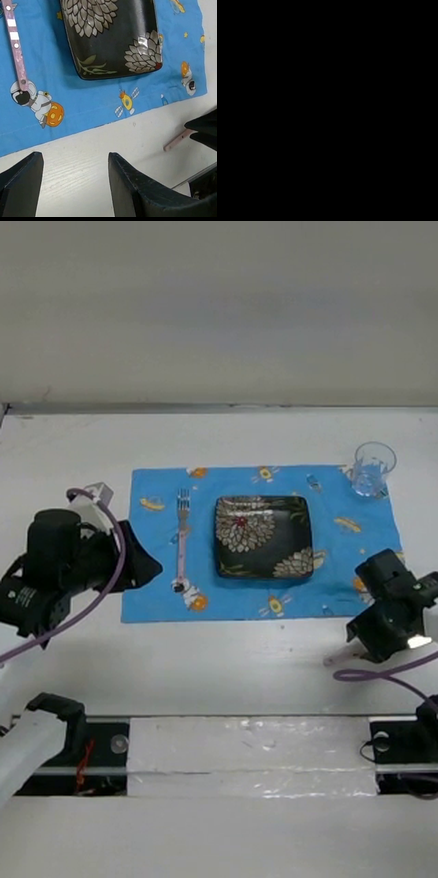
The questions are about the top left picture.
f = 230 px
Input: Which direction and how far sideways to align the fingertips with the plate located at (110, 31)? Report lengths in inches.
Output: right: 2
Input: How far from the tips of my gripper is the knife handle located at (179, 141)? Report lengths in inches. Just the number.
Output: 16
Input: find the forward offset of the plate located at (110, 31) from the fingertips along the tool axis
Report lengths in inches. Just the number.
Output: 11
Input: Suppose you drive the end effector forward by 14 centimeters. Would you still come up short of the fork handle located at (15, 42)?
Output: Yes.
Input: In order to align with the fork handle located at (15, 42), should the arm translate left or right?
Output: left
